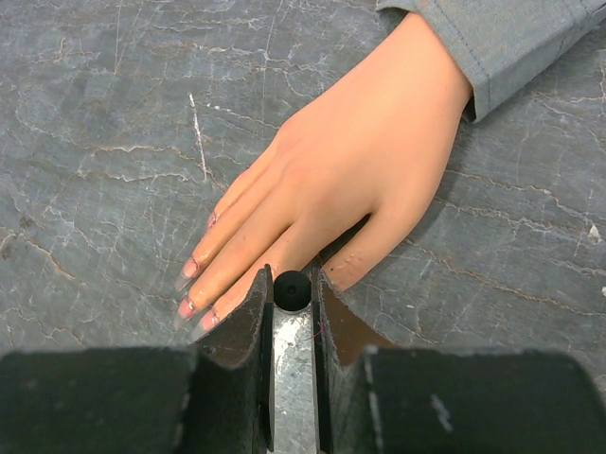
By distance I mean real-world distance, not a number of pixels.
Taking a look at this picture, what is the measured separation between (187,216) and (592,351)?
8.37 inches

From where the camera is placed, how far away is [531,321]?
0.521 ft

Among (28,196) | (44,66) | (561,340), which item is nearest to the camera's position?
(561,340)

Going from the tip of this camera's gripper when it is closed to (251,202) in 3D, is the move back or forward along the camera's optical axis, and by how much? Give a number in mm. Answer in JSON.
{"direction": "forward", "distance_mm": 43}

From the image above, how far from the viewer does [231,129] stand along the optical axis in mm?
231

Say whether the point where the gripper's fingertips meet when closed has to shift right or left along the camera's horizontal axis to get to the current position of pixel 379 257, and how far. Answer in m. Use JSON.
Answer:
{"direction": "right", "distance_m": 0.038}

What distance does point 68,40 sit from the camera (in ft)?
0.997

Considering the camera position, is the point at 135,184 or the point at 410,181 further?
the point at 135,184

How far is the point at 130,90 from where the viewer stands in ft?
0.877

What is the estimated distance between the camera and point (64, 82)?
294 mm

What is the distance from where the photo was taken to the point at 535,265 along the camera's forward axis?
16.3 centimetres

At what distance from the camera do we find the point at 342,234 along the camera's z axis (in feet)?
0.624

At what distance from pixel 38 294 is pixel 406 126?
0.264 m

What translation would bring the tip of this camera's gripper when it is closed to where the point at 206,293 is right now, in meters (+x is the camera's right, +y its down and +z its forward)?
(-0.047, 0.013, 0.041)

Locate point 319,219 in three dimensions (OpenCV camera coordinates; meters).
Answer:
(0.008, -0.004, 0.170)

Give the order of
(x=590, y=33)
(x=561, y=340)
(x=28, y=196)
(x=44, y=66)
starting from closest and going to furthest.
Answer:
(x=561, y=340) < (x=590, y=33) < (x=28, y=196) < (x=44, y=66)

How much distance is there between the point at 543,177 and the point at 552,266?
0.134 ft

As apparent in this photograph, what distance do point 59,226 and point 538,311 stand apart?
297 mm

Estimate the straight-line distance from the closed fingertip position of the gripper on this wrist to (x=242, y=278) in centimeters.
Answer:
4.4

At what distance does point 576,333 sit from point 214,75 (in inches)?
9.59

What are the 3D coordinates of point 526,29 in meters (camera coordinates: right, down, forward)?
(0.090, -0.079, 0.146)

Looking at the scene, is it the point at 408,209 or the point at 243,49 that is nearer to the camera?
the point at 408,209

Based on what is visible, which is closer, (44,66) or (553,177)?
(553,177)

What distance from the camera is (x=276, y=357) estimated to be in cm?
19.1

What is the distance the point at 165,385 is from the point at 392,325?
157 mm

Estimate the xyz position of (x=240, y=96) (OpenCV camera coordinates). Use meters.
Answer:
(-0.038, -0.083, 0.234)

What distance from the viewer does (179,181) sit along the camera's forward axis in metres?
0.236
